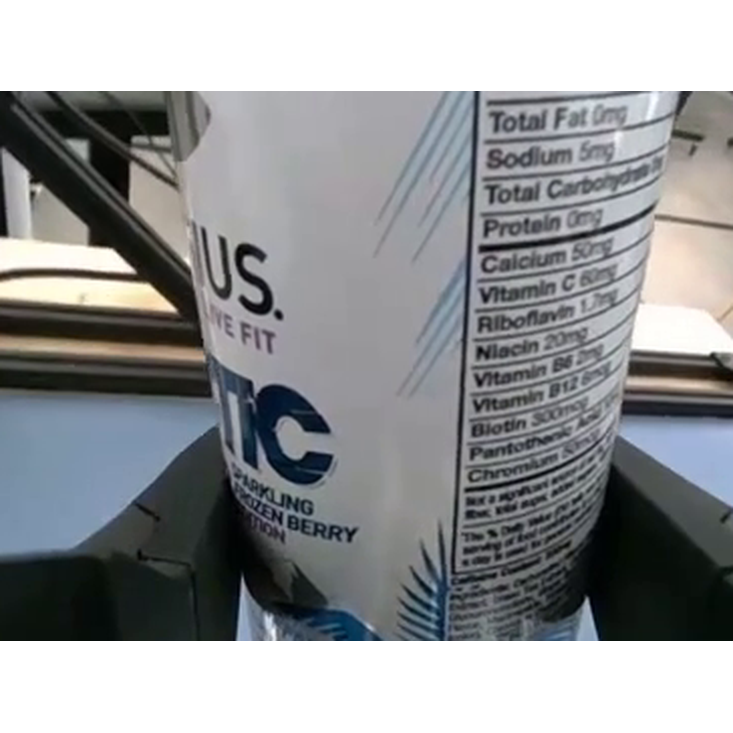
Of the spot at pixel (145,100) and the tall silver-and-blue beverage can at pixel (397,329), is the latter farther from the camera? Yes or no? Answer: No
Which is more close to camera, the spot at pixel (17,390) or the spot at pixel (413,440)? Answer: spot at pixel (413,440)
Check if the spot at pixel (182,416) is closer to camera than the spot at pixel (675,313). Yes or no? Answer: Yes
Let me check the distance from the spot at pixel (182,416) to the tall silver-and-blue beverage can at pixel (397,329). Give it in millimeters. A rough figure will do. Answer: 410
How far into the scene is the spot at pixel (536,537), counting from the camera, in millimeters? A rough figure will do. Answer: 76
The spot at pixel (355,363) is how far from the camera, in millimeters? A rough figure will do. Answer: 64
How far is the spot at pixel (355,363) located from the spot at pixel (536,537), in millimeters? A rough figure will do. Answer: 31
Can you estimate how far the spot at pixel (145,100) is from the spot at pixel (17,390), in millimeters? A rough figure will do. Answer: 372
